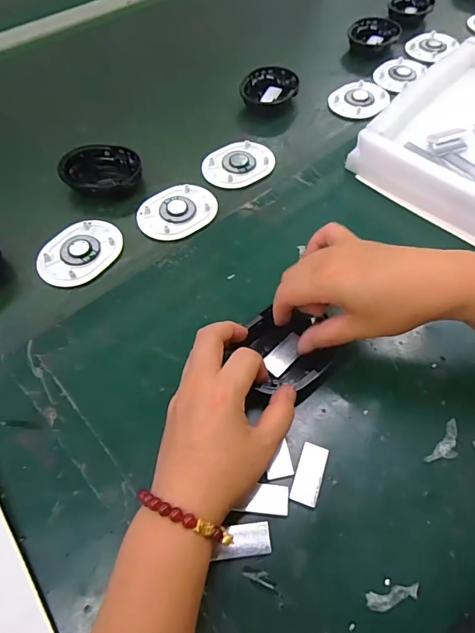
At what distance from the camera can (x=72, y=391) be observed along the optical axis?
343mm

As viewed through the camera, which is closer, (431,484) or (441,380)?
(431,484)

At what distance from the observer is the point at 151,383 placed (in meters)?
0.346

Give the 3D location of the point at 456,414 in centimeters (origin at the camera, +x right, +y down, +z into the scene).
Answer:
(17.4, 7.8, 32.9)

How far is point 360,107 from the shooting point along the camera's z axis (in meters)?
0.558

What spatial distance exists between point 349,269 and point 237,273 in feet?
0.480

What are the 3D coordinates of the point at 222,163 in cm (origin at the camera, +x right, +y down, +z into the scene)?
(-1.8, -18.2, 49.3)

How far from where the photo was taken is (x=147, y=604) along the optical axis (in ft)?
0.727

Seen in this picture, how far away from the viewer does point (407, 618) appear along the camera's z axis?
0.258m

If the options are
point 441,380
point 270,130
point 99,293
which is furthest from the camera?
point 270,130

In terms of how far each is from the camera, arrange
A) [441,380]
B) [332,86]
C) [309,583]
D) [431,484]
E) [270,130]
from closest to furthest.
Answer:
[309,583]
[431,484]
[441,380]
[270,130]
[332,86]

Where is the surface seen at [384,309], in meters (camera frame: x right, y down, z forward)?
(0.099, -0.005, 0.280)

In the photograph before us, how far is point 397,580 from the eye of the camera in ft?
0.889

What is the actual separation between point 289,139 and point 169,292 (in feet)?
0.896

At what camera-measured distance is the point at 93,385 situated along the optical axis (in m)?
0.346

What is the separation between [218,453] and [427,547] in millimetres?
159

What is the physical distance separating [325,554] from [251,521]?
2.10 inches

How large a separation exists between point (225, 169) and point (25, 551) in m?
0.413

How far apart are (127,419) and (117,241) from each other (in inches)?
7.60

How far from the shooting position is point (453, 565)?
275mm

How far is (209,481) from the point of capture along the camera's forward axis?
25.3 centimetres

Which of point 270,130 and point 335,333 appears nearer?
point 335,333
